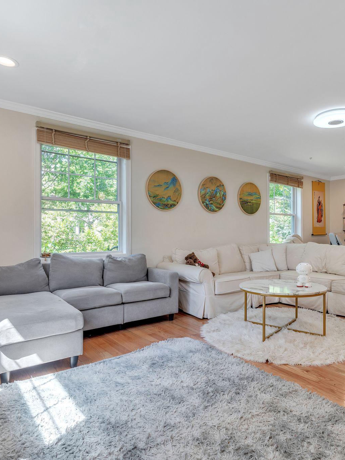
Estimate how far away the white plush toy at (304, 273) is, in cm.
341.4
